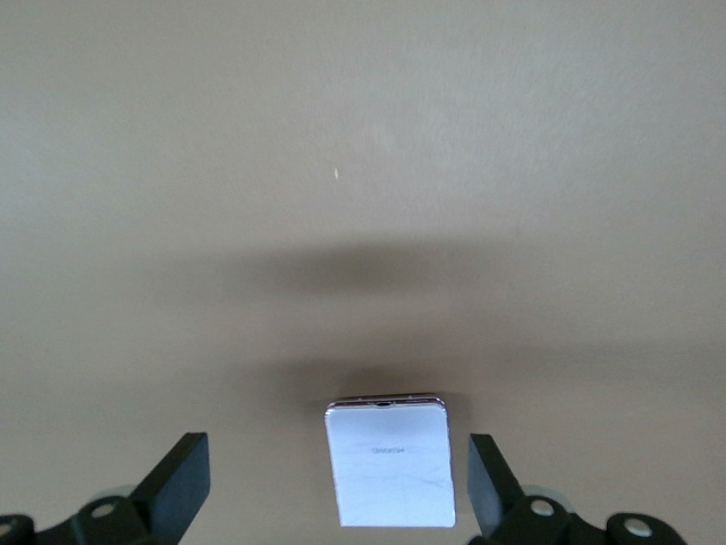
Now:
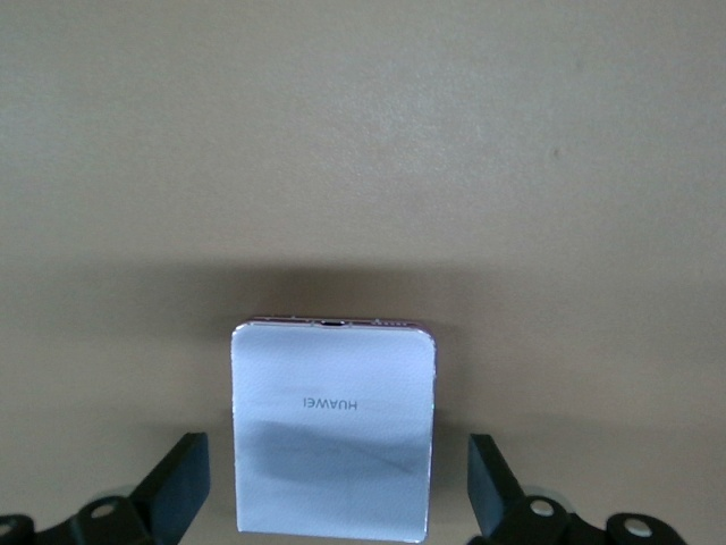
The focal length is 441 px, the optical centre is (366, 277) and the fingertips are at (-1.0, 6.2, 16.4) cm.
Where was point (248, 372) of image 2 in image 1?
[338, 436]
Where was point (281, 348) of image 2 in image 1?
[355, 421]
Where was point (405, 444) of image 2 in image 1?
[436, 470]
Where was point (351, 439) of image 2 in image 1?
[403, 470]
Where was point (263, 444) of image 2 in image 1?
[351, 476]
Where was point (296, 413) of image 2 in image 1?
[369, 457]
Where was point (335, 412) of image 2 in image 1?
[391, 455]
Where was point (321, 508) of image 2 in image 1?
[389, 510]
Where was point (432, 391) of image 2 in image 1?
[448, 437]
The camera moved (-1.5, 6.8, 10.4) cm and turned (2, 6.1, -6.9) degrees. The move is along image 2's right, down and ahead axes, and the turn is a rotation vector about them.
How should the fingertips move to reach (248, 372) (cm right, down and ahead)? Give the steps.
In image 1: (338, 436)
Lens distortion: small
Without the rotation = (338, 436) rotated by (-2, -6.1, 6.9) degrees = (269, 449)
Parallax in y = 449 - 372 = 77 px
Pixels from centre = 449 - 277 = 172 px
Depth = (focal length × move down - pixels from centre × move ahead) / parallax = (441 × 6.8 - 172 × 10.4) / 77 = (2998.8 - 1788.8) / 77 = 1210 / 77 = 15.7 cm
Right of the camera = (x - centre x) × depth / focal length = (248 - 366) × 15.7 / 441 = -4.2 cm
Down from the camera = (y - centre y) × depth / focal length = (372 - 277) × 15.7 / 441 = 3.4 cm
Offset = (right, down, depth) - fingertips = (-4.2, 3.4, 15.7) - (-1.0, 6.2, 16.4) = (-3.2, -2.8, -0.7) cm
If I closed now, would that point be between the fingertips? no
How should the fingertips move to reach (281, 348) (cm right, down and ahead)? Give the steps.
In image 1: (355, 421)
Lens distortion: small
Without the rotation = (355, 421) rotated by (-2, -6.1, 6.9) degrees = (289, 435)
Parallax in y = 435 - 348 = 87 px
Pixels from centre = 435 - 277 = 158 px
Depth = (focal length × move down - pixels from centre × move ahead) / parallax = (441 × 6.8 - 158 × 10.4) / 87 = (2998.8 - 1643.2) / 87 = 1355.6 / 87 = 15.6 cm
Right of the camera = (x - centre x) × depth / focal length = (281 - 366) × 15.6 / 441 = -3.0 cm
Down from the camera = (y - centre y) × depth / focal length = (348 - 277) × 15.6 / 441 = 2.5 cm
Offset = (right, down, depth) - fingertips = (-3.0, 2.5, 15.6) - (-1.0, 6.2, 16.4) = (-2.0, -3.7, -0.8) cm
If I closed now, would that point be between the fingertips? no
